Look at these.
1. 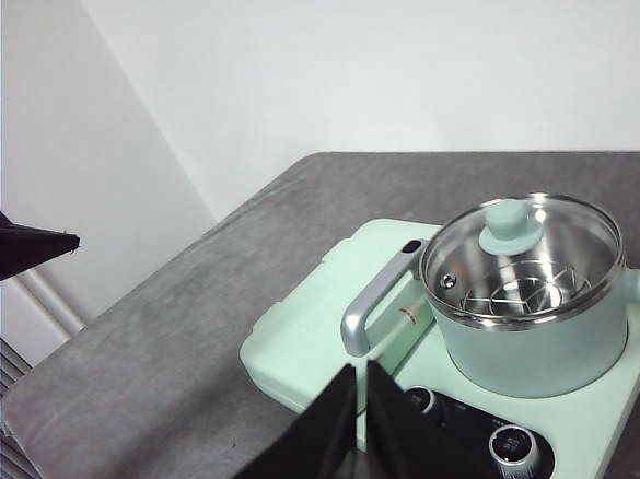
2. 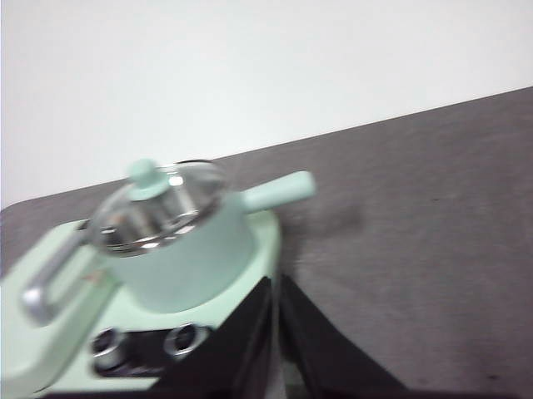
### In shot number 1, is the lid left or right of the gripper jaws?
right

